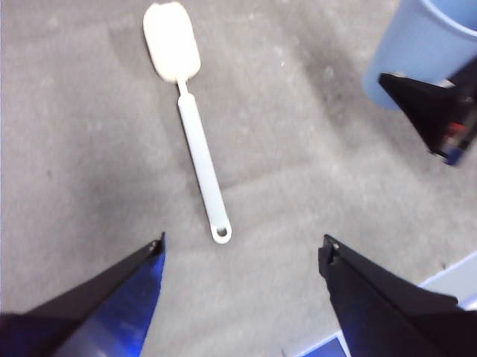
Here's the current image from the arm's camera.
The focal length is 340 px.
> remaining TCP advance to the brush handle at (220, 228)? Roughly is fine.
0.19 metres
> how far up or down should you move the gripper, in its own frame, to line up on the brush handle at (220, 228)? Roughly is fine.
down 0.10 metres
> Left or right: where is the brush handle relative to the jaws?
left
